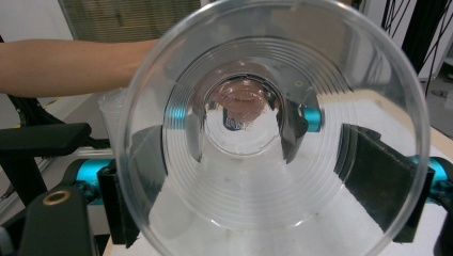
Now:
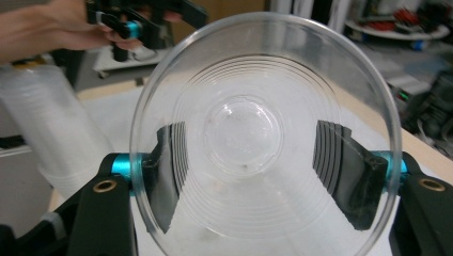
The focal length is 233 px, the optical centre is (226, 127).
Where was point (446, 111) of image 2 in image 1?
out of view
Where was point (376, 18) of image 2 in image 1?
out of view
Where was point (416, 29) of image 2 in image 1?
out of view
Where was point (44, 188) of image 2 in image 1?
hidden
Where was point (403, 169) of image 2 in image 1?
on the gripper
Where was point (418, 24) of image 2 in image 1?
out of view
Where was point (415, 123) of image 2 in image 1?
out of view
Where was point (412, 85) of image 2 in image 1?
out of view
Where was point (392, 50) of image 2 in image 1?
out of view
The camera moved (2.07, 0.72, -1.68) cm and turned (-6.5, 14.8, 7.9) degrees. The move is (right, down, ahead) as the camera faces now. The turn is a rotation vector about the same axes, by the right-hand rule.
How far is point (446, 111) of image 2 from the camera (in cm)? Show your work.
Same point in image 1: out of view, so can't triangulate
Depth ≈ 118.8 cm
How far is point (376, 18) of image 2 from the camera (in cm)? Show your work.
Same point in image 1: out of view, so can't triangulate
Depth ≈ 229.4 cm
